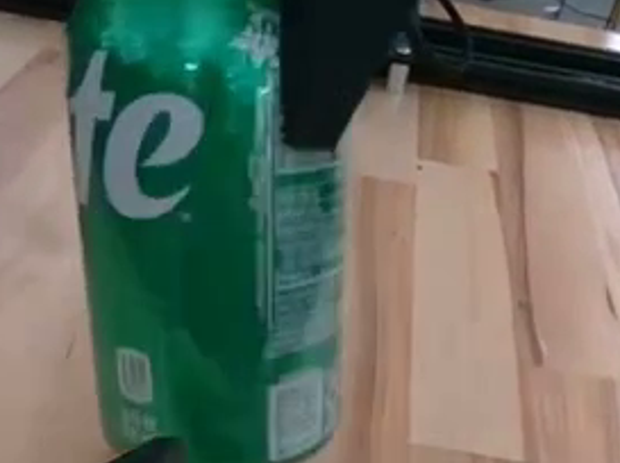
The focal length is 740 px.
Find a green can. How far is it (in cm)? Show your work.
Pixel: (207, 207)
Endpoints: (80, 225), (342, 200)
Size in the image = sqrt((342 - 80)^2 + (225 - 200)^2) = 263 px
Physical size: about 5.8 cm
Depth = focal length * physical size / size in the image = 740 * 5.8 / 263 = 16.3 cm
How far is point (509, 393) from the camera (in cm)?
28.0
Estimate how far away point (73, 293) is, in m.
0.29
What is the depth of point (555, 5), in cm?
303.9
